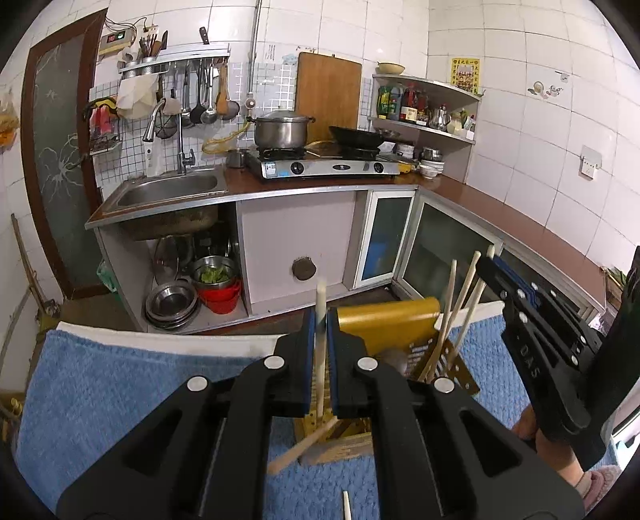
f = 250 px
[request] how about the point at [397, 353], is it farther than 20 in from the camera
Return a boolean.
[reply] false
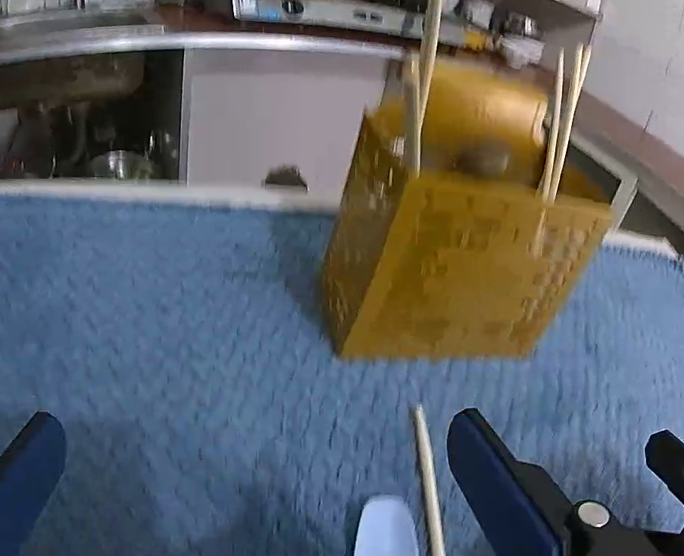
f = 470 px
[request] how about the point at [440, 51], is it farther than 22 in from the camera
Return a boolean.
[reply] true
